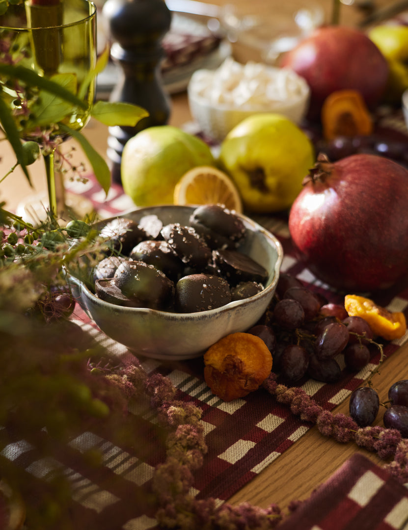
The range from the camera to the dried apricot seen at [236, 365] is 52.6 cm.
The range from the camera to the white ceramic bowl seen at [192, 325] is 51.7 cm.
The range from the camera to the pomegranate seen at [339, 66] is 83.3 cm.
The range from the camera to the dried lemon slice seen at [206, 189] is 67.1 cm.
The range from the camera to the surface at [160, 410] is 50.5 cm.
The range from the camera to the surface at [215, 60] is 91.9 cm.
